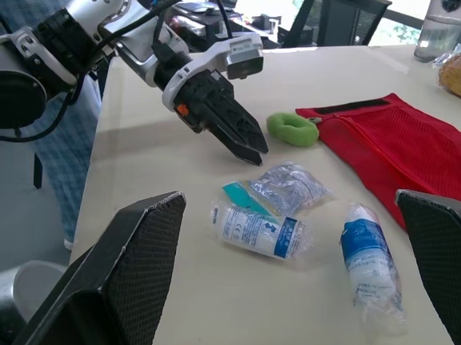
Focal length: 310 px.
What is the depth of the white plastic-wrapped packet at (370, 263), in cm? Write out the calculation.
Actual span ≈ 10.7 cm
Edges: (357, 204), (386, 335)
Apparent span = √((386 − 357)² + (335 − 204)²) = 134 px
Distance = focal length × actual span ÷ apparent span = 310 × 10.7 ÷ 134 = 24.8 cm
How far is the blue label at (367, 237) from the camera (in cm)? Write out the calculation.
Actual span ≈ 3.4 cm
Edges: (341, 240), (384, 236)
Apparent span = √((384 − 341)² + (240 − 236)²) = 43 px
Distance = focal length × actual span ÷ apparent span = 310 × 3.4 ÷ 43 = 24.5 cm
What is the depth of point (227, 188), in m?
0.318
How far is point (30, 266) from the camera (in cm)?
34.7
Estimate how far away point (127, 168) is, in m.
0.346
